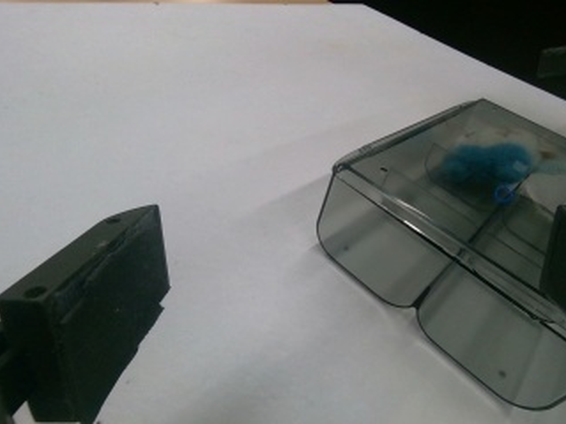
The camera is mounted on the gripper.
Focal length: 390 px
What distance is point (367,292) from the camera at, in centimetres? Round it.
18 centimetres

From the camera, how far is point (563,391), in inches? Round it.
5 inches

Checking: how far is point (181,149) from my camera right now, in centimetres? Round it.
24 centimetres

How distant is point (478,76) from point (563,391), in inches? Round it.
19 inches

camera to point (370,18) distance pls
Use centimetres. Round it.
61 centimetres

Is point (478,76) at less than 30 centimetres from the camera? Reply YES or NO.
NO

